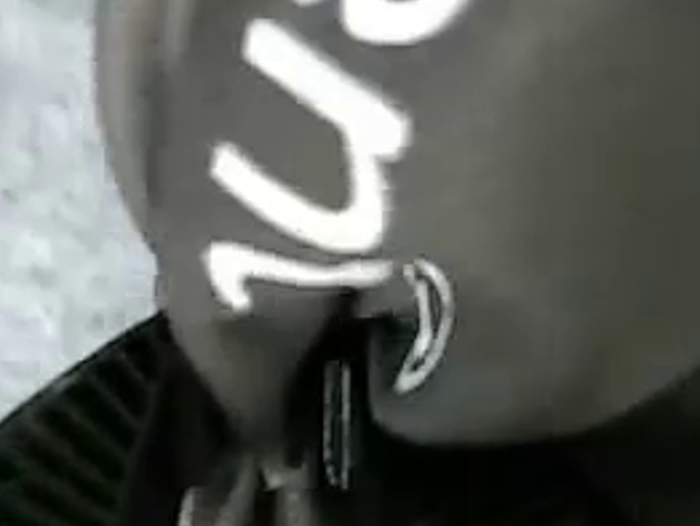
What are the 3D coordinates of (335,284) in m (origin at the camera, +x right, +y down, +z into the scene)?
(-0.001, 0.002, 0.114)

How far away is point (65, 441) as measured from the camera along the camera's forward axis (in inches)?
4.21

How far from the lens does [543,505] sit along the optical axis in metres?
0.102

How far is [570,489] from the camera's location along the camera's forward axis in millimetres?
105

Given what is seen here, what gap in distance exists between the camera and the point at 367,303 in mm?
116

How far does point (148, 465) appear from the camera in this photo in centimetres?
10.8

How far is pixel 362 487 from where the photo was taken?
0.345ft

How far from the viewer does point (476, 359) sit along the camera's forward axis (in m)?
0.117

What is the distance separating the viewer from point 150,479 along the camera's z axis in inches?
4.27

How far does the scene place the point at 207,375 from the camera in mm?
120
